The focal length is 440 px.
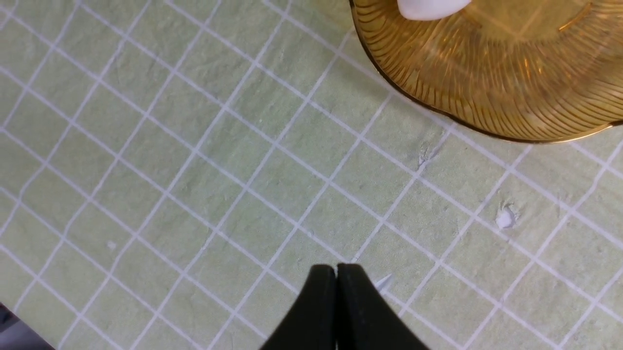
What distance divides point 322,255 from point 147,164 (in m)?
0.152

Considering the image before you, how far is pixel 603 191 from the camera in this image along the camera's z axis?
0.966 feet

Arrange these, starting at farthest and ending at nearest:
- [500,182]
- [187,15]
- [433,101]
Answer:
[187,15] → [500,182] → [433,101]

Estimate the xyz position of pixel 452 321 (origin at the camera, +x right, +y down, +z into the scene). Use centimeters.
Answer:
(9.2, 9.6, 30.8)

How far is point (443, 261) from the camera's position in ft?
1.015

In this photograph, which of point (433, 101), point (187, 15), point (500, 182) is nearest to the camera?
point (433, 101)

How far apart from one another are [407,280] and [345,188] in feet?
0.257

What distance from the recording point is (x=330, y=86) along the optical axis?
1.049 ft

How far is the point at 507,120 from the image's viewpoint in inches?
11.31

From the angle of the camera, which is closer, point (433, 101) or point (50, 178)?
point (433, 101)

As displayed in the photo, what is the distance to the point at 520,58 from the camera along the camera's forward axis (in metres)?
0.302

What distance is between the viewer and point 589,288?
0.970 ft

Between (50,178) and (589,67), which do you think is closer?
(589,67)

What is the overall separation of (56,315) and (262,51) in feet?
0.865

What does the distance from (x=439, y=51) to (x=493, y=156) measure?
8.2cm

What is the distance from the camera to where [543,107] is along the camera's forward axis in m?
0.292

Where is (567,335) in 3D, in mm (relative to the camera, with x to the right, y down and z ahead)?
(165, 102, 298)

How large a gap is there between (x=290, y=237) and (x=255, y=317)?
0.213 ft

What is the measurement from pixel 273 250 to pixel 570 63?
24.2 cm

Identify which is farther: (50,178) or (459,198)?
(50,178)

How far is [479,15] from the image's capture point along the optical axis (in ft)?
1.002

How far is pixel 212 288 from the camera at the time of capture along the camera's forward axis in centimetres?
33.2

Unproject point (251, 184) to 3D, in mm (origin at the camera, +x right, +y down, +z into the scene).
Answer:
(-52, 1, 329)
